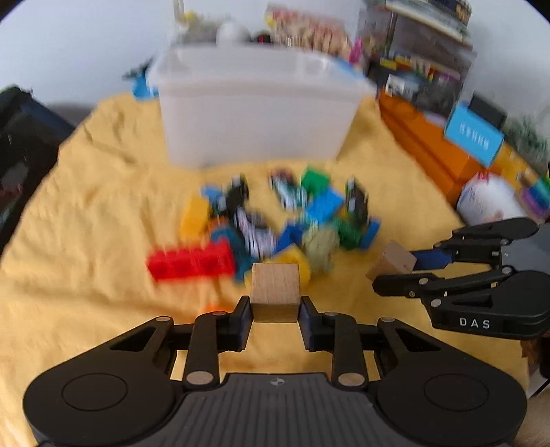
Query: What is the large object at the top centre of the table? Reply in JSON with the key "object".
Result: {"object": "white bin"}
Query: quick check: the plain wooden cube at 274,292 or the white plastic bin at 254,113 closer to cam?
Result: It looks like the plain wooden cube is nearer.
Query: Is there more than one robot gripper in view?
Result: Yes
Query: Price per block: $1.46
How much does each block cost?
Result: $1.46
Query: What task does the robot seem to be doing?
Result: Picking up a wooden block
